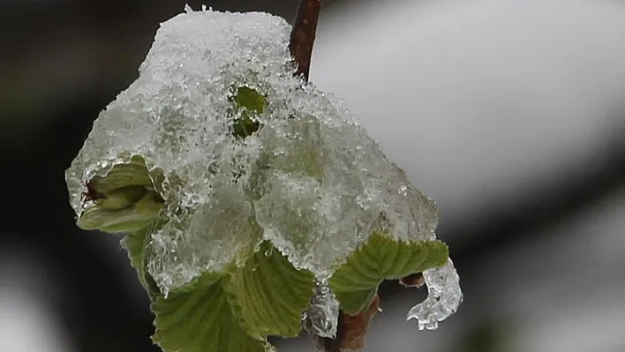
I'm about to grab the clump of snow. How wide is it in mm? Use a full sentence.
A grasp on the clump of snow requires a jaw opening of about 57 mm.
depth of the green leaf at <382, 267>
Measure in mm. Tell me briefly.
The depth of the green leaf at <382, 267> is 200 mm.
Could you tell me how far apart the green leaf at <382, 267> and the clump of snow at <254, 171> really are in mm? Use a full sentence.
The 3D distance between the green leaf at <382, 267> and the clump of snow at <254, 171> comes to 27 mm.
